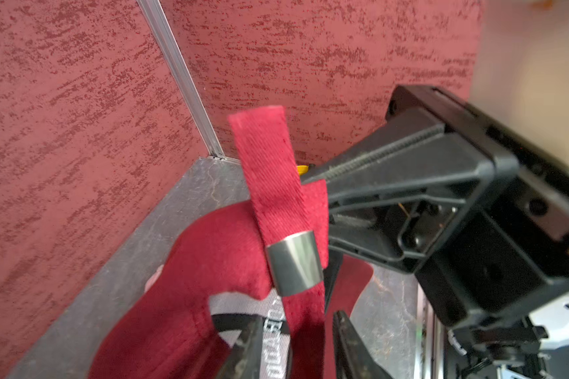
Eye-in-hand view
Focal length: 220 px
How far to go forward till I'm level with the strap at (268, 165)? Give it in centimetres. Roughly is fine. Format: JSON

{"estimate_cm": 1}

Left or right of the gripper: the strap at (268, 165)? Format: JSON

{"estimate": "left"}

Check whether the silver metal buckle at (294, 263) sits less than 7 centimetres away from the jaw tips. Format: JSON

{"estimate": true}

